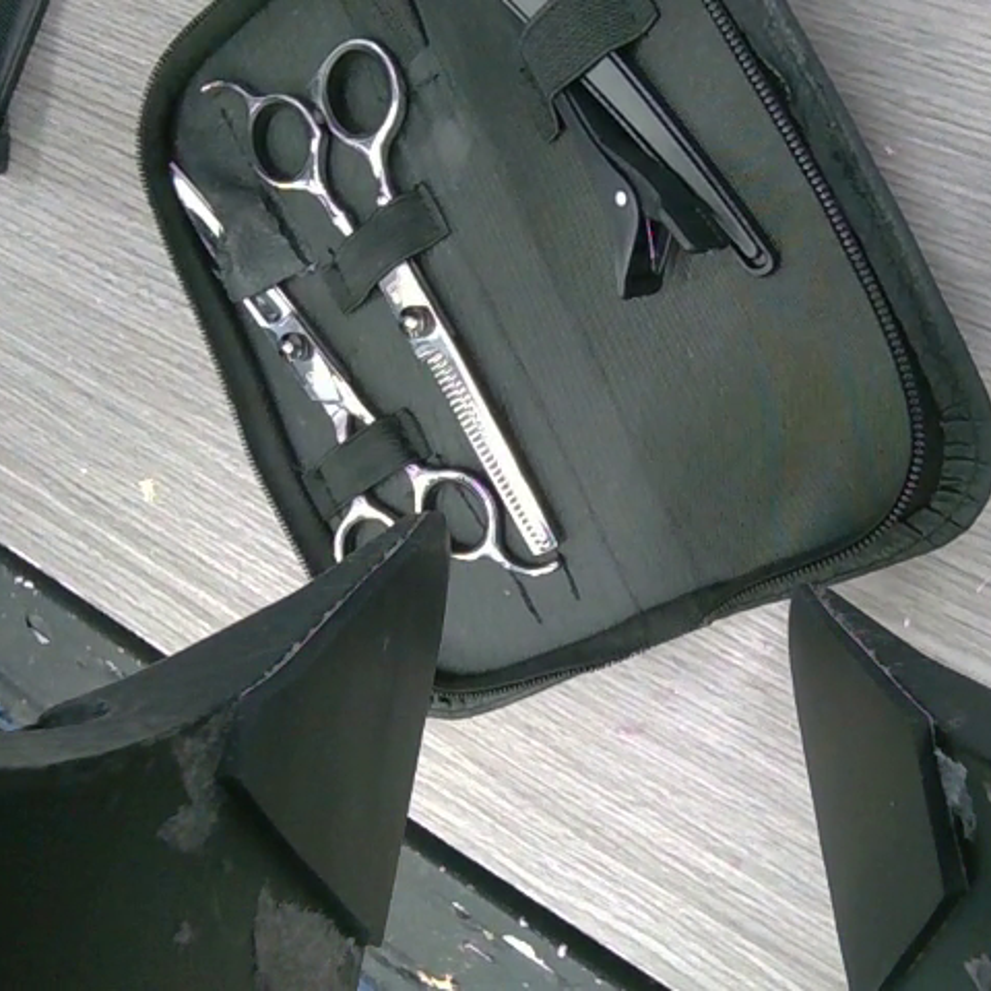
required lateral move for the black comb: Left
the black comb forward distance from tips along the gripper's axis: 219 mm
